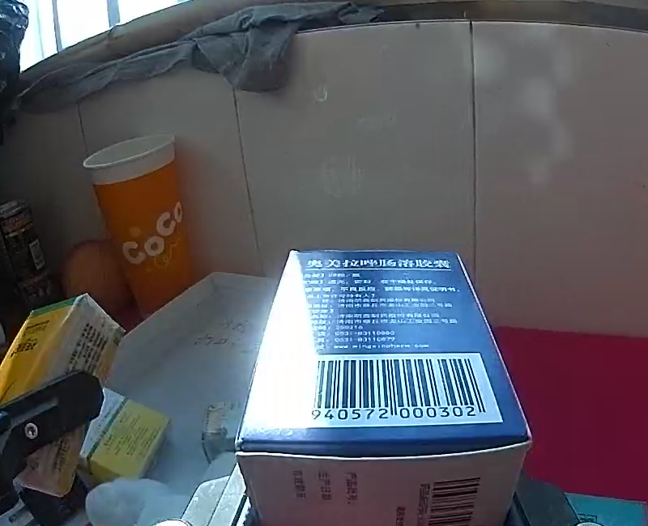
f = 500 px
**What depth would a depth sensor at the camera report for point 108,508? Measure in meters. Number only.**
0.197

**Let me know the depth of point 123,387. Measure in meters. Number only.**
0.373

**Can you tell if point 182,85 is more than 0.6m away from the camera? Answer yes or no.**
No

**Which of these two is further from the camera: point 380,216, point 236,262?**
point 236,262

**Would you say point 84,142 or point 454,375 is farther from the camera?**
point 84,142

